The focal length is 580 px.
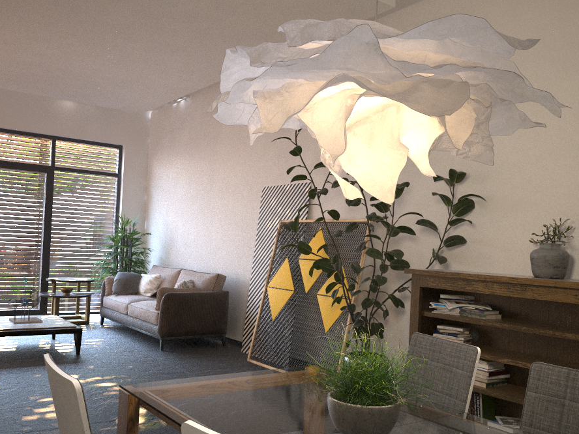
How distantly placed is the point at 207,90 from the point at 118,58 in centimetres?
186

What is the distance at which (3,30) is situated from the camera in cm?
608

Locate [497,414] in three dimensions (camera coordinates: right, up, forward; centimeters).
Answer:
(155, -147, 428)

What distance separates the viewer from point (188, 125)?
8.96 m

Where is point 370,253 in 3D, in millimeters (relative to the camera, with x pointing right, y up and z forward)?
(644, -289, 4594)

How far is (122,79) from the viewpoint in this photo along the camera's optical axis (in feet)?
25.4

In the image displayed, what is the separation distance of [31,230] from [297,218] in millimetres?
5617

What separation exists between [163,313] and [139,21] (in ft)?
10.6

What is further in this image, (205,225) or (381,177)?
(205,225)

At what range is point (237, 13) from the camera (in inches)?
212

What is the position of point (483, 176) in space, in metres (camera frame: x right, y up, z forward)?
(1.53, 0.32, 4.59)

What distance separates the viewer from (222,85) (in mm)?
1829

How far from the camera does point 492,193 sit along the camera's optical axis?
452cm

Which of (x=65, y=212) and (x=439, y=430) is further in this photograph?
(x=65, y=212)

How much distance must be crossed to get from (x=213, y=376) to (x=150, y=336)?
5.47 m

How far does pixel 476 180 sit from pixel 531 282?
118 cm

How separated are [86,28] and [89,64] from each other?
1.29 metres

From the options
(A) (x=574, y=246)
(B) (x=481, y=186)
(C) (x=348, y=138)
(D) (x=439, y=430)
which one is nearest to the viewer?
(C) (x=348, y=138)

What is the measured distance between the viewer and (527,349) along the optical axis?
4141 mm

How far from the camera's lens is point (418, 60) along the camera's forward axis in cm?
159

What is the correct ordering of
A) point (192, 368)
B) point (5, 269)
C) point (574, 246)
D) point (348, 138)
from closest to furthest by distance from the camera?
point (348, 138), point (574, 246), point (192, 368), point (5, 269)

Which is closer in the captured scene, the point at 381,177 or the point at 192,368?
the point at 381,177

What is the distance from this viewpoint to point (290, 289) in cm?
615
